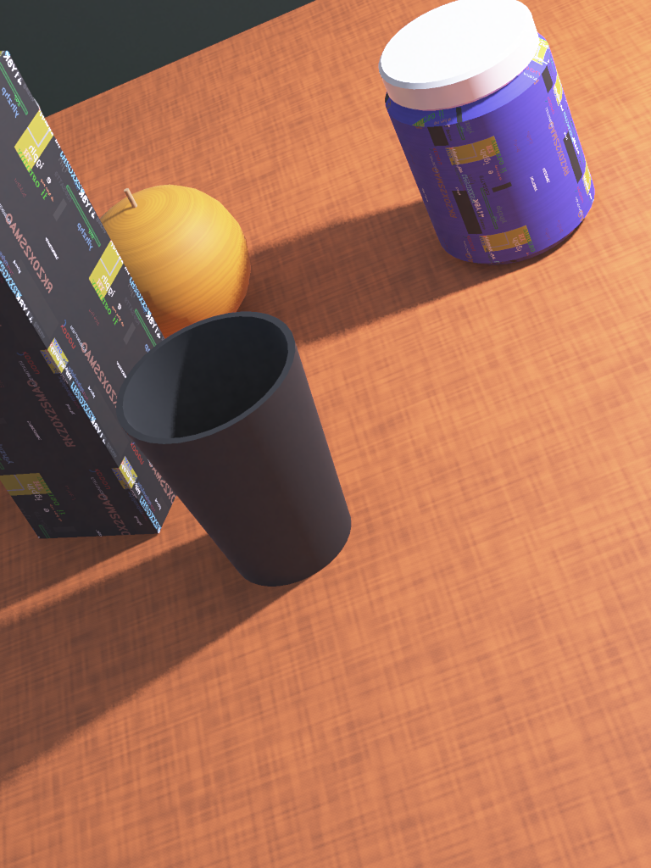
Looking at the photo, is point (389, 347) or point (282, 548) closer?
point (282, 548)

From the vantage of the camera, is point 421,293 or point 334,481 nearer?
point 334,481

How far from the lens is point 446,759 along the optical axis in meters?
0.624

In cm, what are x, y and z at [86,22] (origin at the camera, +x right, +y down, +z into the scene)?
(-19.5, -33.5, 141.4)

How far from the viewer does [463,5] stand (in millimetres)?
810

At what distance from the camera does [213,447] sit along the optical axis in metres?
0.659

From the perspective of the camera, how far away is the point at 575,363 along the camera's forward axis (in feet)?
2.491

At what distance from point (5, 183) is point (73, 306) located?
63mm

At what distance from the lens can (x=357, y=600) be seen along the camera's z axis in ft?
2.296

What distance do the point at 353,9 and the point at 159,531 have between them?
449 mm

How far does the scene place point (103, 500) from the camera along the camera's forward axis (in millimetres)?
770

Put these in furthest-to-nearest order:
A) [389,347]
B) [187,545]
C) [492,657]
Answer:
[389,347] > [187,545] > [492,657]

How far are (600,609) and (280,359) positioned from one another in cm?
16.4

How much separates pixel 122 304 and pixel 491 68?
7.57 inches

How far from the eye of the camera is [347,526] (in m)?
0.728

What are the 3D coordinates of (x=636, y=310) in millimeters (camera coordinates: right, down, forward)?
(138, -55, 771)

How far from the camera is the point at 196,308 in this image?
0.836 meters
